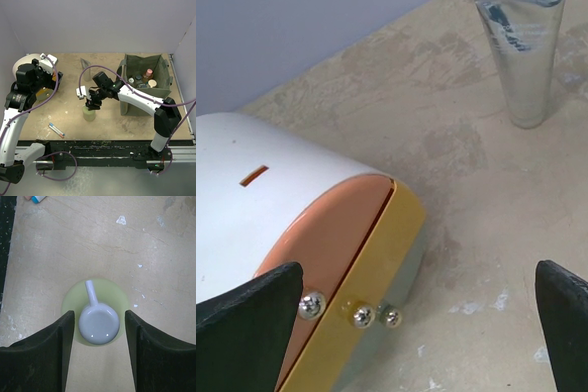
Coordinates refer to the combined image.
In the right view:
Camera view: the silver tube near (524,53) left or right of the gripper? Right
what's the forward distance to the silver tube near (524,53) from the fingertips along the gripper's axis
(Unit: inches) 11.1 in
